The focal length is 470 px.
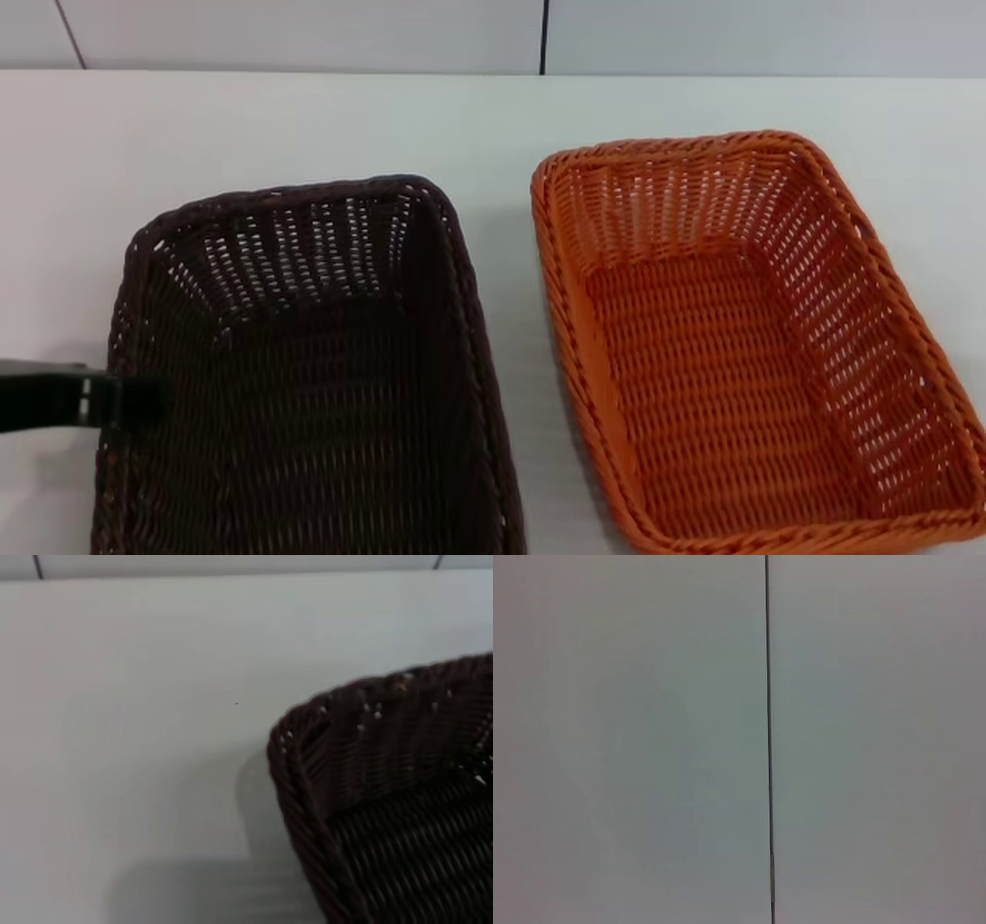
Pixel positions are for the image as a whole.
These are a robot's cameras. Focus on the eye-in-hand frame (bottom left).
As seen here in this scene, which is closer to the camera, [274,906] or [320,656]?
[274,906]

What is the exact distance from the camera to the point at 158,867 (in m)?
0.29

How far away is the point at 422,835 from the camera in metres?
0.31

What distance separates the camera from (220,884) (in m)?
0.28

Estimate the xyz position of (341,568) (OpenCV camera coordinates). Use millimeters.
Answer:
(106, -183, 499)

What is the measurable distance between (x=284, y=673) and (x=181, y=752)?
0.392 feet

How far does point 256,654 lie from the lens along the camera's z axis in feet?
1.35

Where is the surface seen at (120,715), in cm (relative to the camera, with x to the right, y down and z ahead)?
(-9.1, -2.0, 35.6)

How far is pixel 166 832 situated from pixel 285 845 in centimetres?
7.7

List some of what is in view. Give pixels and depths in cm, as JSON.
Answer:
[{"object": "brown basket", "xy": [369, 755], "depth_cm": 29.8}]

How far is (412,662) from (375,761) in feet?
0.52

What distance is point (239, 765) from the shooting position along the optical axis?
0.34 metres

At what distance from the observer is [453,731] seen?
31.4 centimetres

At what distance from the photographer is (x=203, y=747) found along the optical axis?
34.5 centimetres

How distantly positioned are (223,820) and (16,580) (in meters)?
0.32

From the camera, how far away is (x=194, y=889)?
0.922 feet

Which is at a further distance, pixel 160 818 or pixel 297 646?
pixel 297 646
